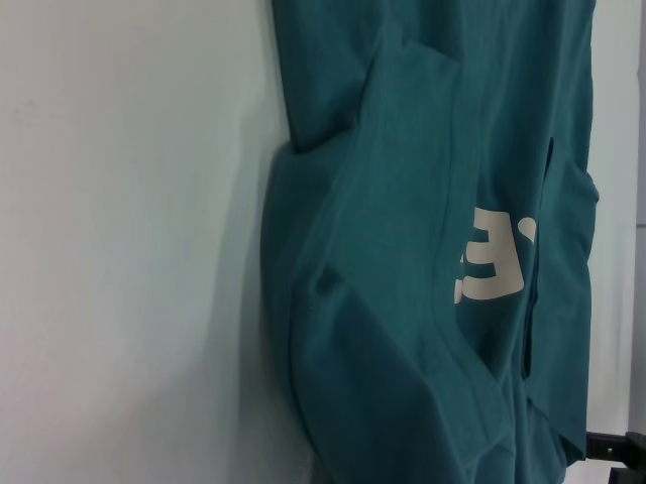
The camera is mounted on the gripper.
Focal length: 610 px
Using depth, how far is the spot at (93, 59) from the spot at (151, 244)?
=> 4.7 centimeters or so.
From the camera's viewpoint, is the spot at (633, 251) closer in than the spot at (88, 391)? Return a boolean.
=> false
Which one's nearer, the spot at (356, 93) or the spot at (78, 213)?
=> Closer: the spot at (78, 213)
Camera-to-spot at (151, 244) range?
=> About 16.2 centimeters.
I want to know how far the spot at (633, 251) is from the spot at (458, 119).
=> It comes to 64.0 centimeters.
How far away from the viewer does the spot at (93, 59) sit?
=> 14.8 centimeters.
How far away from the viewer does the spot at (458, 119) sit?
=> 25.9 centimeters, roughly.
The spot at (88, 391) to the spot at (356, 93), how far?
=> Around 12.3 centimeters, point to point.
